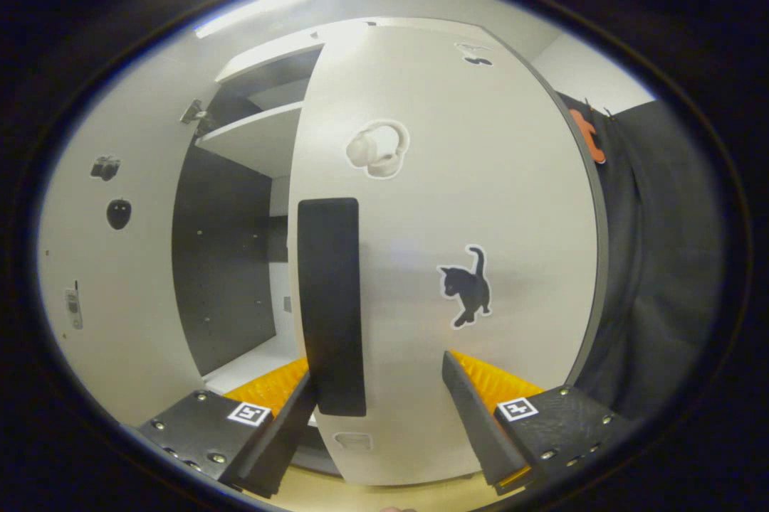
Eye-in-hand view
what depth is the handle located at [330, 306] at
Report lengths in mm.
Roughly 112 mm
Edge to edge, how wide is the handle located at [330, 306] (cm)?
Roughly 3.2 cm
